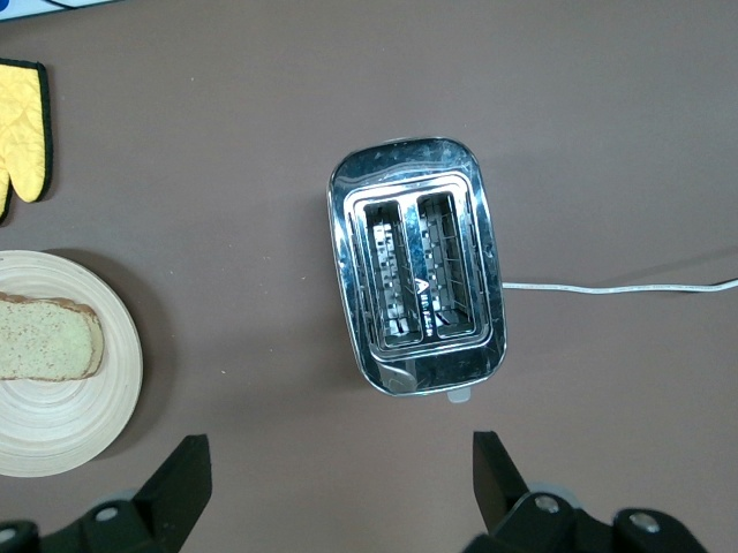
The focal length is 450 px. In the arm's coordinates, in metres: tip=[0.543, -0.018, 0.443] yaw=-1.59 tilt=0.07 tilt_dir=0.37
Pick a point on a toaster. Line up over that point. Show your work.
Toaster: pixel (411, 224)
Spot straight below the gripper: (365, 326)
Offset right in the image ≈ 0.044 m
Offset up in the image ≈ 0.099 m
Image right, in the arm's axes = (cos(yaw), sin(yaw)) = (cos(-1.59), sin(-1.59)) = (-0.019, -1.000)
Image up, in the arm's axes = (-sin(yaw), cos(yaw)) = (1.000, -0.019)
Move = offset right × image right + offset up × image up = 0.044 × (-0.019, -1.000) + 0.099 × (1.000, -0.019) = (0.098, -0.046) m
Goal = tip + move = (0.543, -0.018) + (0.098, -0.046) = (0.641, -0.064) m
Length of the move = √(0.098² + (-0.046)²) = 0.108 m
Lined up before moving (within 0.02 m)? 0.108 ≥ 0.02, so no
